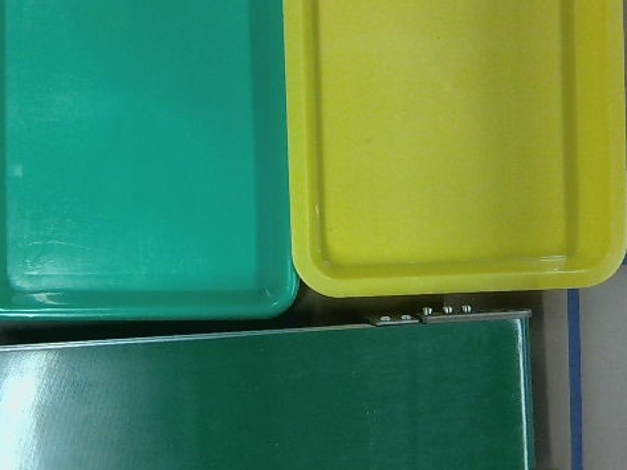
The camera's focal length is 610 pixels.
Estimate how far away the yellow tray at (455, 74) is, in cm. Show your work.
Physical size ≈ 26.3 cm
Edge pixels: (290, 123), (623, 111)
Size in the image = sqrt((623 - 290)^2 + (123 - 111)^2) = 333 px
Distance = focal length * physical size / size in the image = 610 * 26.3 / 333 = 48.2 cm
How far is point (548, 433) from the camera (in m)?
0.518
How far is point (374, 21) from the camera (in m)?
0.497
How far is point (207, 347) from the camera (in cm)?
43.0
